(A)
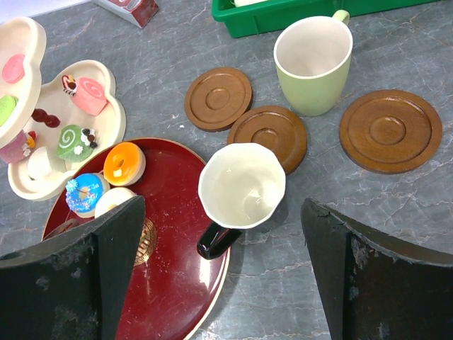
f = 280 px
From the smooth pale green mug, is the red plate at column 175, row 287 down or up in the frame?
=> Down
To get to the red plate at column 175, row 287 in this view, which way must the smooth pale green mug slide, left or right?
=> Left
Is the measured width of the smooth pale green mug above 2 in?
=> Yes
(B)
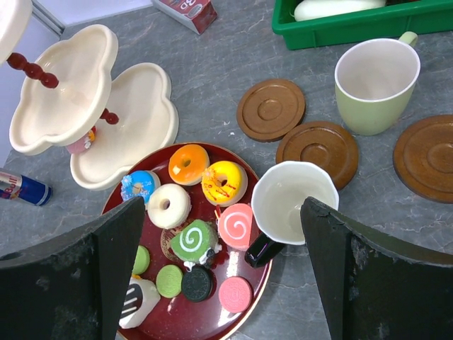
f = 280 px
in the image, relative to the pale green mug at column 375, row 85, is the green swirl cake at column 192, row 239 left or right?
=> Left
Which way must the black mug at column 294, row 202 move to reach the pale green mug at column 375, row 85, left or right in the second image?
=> Right
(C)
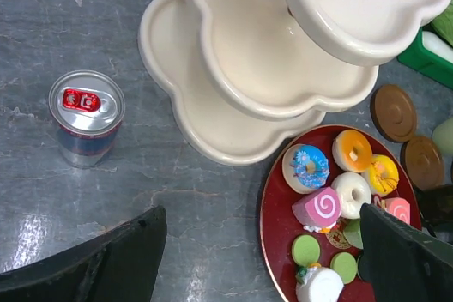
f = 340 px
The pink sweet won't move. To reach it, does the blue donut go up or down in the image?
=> Down
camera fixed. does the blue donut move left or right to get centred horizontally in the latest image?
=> Left
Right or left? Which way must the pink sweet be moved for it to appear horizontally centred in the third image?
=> Left
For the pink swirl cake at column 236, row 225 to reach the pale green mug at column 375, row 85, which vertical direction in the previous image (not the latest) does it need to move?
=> Up
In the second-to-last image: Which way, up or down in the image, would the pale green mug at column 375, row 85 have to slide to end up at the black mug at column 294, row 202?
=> Down
